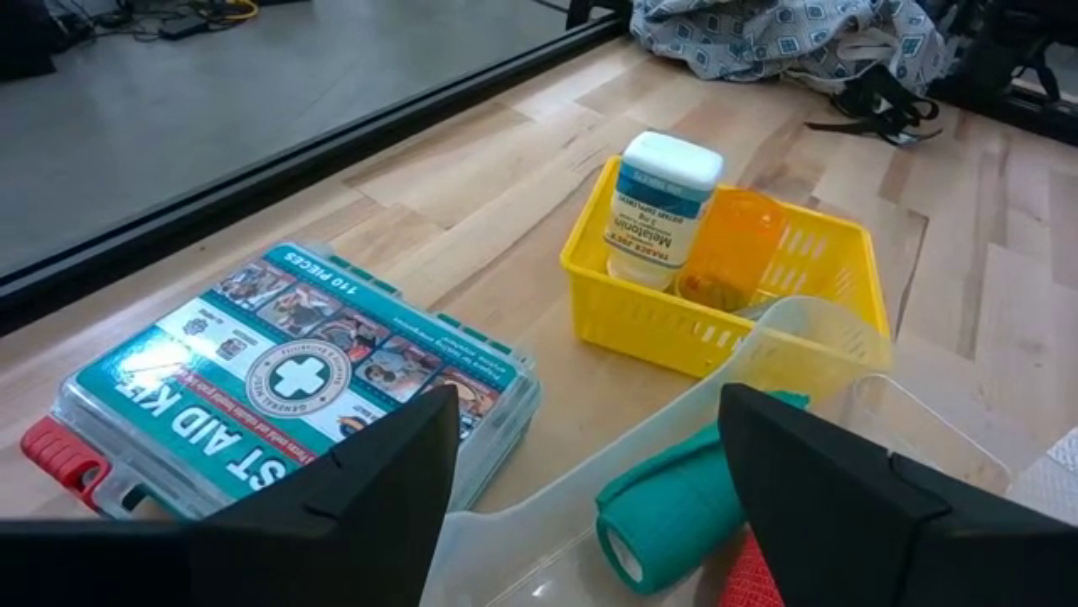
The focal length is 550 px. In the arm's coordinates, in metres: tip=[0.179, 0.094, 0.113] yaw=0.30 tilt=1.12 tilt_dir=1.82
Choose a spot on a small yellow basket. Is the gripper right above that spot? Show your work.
Small yellow basket: pixel (630, 319)
Going straight down, the gripper lands at: (535, 600)
Error right in the picture ~ 0.041 m
Error up in the picture ~ 0.117 m
Picture right, in the arm's axes = (cos(yaw), sin(yaw)) = (cos(0.30), sin(0.30)) = (0.955, 0.296)
Picture up, in the arm's axes = (-sin(yaw), cos(yaw)) = (-0.296, 0.955)
Move = error right * picture right + error up * picture up = 0.041 * (0.955, 0.296) + 0.117 * (-0.296, 0.955) = (0.005, 0.124) m
Goal = tip + move = (0.179, 0.094) + (0.005, 0.124) = (0.184, 0.218) m
Length of the move = sqrt(0.005**2 + 0.124**2) = 0.124 m
Lined up (within 0.02 m)? 0.124 >= 0.02, so no
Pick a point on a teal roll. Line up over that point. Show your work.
Teal roll: pixel (671, 515)
Going straight down, the gripper lands at: (535, 600)
Error right in the picture ~ 0.047 m
Error up in the picture ~ 0.022 m
Picture right, in the arm's axes = (cos(yaw), sin(yaw)) = (cos(0.30), sin(0.30)) = (0.955, 0.296)
Picture up, in the arm's axes = (-sin(yaw), cos(yaw)) = (-0.296, 0.955)
Move = error right * picture right + error up * picture up = 0.047 * (0.955, 0.296) + 0.022 * (-0.296, 0.955) = (0.038, 0.035) m
Goal = tip + move = (0.179, 0.094) + (0.038, 0.035) = (0.217, 0.129) m
Length of the move = sqrt(0.038**2 + 0.035**2) = 0.052 m
Lined up before the move (within 0.02 m)? 0.052 >= 0.02, so no
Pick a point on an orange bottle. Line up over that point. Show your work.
Orange bottle: pixel (738, 236)
Going straight down, the gripper lands at: (535, 600)
Error right in the picture ~ 0.105 m
Error up in the picture ~ 0.173 m
Picture right, in the arm's axes = (cos(yaw), sin(yaw)) = (cos(0.30), sin(0.30)) = (0.955, 0.296)
Picture up, in the arm's axes = (-sin(yaw), cos(yaw)) = (-0.296, 0.955)
Move = error right * picture right + error up * picture up = 0.105 * (0.955, 0.296) + 0.173 * (-0.296, 0.955) = (0.049, 0.196) m
Goal = tip + move = (0.179, 0.094) + (0.049, 0.196) = (0.228, 0.290) m
Length of the move = sqrt(0.049**2 + 0.196**2) = 0.202 m
Lined up before the move (within 0.02 m)? 0.202 >= 0.02, so no
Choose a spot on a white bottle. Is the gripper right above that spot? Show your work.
White bottle: pixel (671, 169)
Going straight down, the gripper lands at: (535, 600)
Error right in the picture ~ 0.055 m
Error up in the picture ~ 0.169 m
Picture right, in the arm's axes = (cos(yaw), sin(yaw)) = (cos(0.30), sin(0.30)) = (0.955, 0.296)
Picture up, in the arm's axes = (-sin(yaw), cos(yaw)) = (-0.296, 0.955)
Move = error right * picture right + error up * picture up = 0.055 * (0.955, 0.296) + 0.169 * (-0.296, 0.955) = (0.003, 0.178) m
Goal = tip + move = (0.179, 0.094) + (0.003, 0.178) = (0.182, 0.272) m
Length of the move = sqrt(0.003**2 + 0.178**2) = 0.178 m
Lined up (within 0.02 m)? 0.178 >= 0.02, so no
